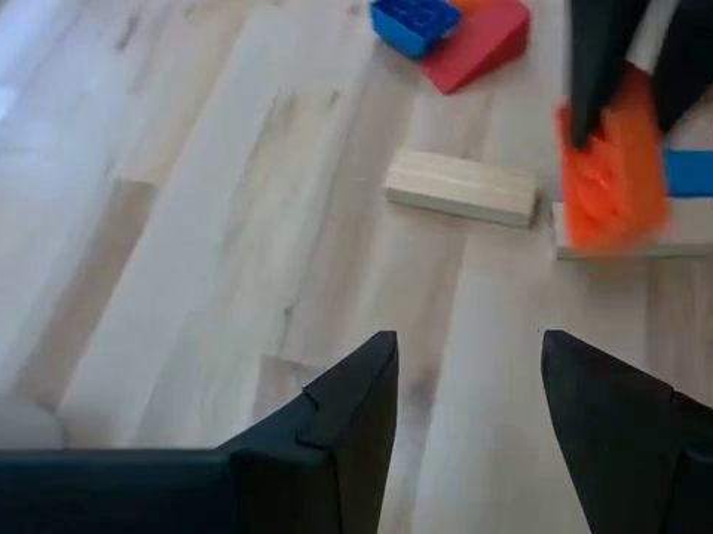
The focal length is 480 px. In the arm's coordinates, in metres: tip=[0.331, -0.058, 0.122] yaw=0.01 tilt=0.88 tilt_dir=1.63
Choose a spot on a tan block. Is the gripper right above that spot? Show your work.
Tan block: at (692, 227)
Spot straight below the gripper: (466, 445)
Error right in the image ≈ 0.107 m
Error up in the image ≈ 0.089 m
Image right, in the arm's axes = (cos(yaw), sin(yaw)) = (cos(0.01), sin(0.01)) = (1.000, 0.010)
Image up, in the arm's axes = (-sin(yaw), cos(yaw)) = (-0.010, 1.000)
Move = error right × image right + error up × image up = 0.107 × (1.000, 0.010) + 0.089 × (-0.010, 1.000) = (0.106, 0.090) m
New position = tip + move = (0.331, -0.058) + (0.106, 0.090) = (0.437, 0.032) m
Distance to move = √(0.106² + 0.090²) = 0.139 m
Lined up (within 0.02 m)? 0.139 ≥ 0.02, so no
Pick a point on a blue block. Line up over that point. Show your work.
Blue block: at (695, 175)
Spot straight below the gripper: (466, 445)
Error right in the image ≈ 0.114 m
Error up in the image ≈ 0.116 m
Image right, in the arm's axes = (cos(yaw), sin(yaw)) = (cos(0.01), sin(0.01)) = (1.000, 0.010)
Image up, in the arm's axes = (-sin(yaw), cos(yaw)) = (-0.010, 1.000)
Move = error right × image right + error up × image up = 0.114 × (1.000, 0.010) + 0.116 × (-0.010, 1.000) = (0.113, 0.117) m
New position = tip + move = (0.331, -0.058) + (0.113, 0.117) = (0.444, 0.059) m
Distance to move = √(0.113² + 0.117²) = 0.163 m
Lined up to begin with (within 0.02 m)? 0.163 ≥ 0.02, so no
